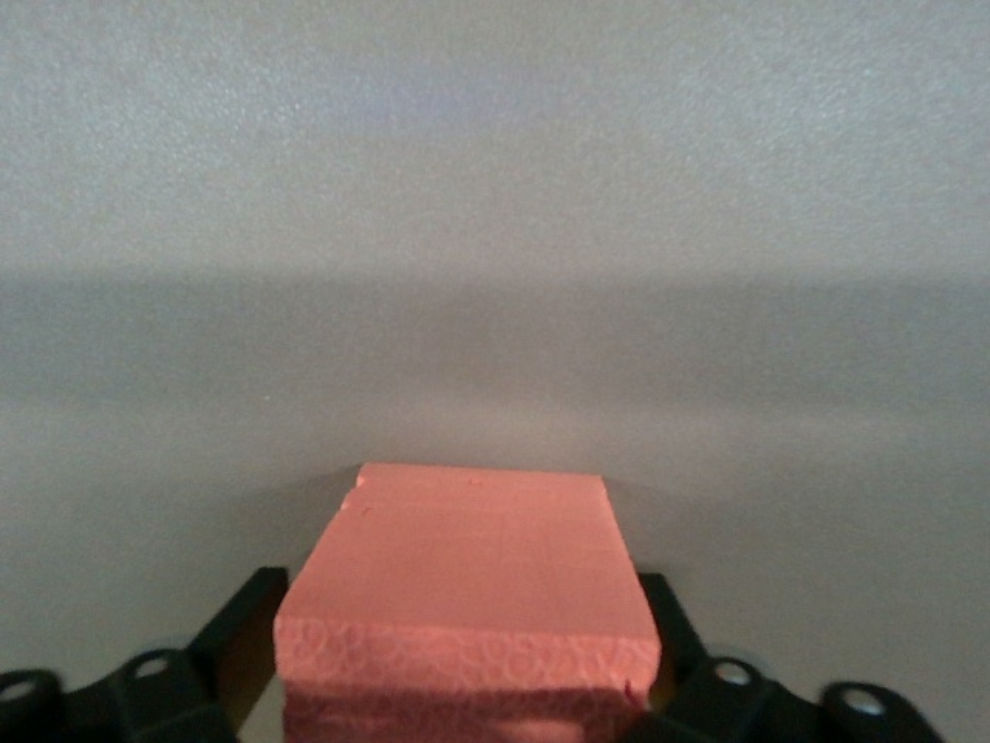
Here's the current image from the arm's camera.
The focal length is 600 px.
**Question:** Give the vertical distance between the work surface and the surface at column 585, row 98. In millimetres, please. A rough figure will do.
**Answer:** approximately 0 mm

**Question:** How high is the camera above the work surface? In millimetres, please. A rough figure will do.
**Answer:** approximately 136 mm

